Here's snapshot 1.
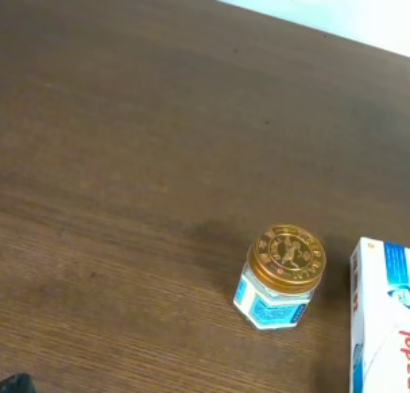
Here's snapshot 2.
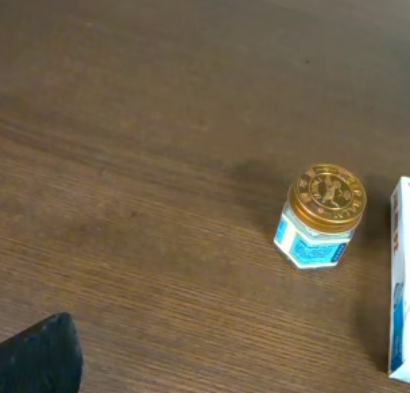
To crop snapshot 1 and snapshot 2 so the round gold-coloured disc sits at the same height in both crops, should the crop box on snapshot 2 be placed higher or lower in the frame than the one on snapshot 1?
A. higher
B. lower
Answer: A.
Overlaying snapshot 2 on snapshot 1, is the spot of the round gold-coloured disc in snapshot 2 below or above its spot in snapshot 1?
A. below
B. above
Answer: B.
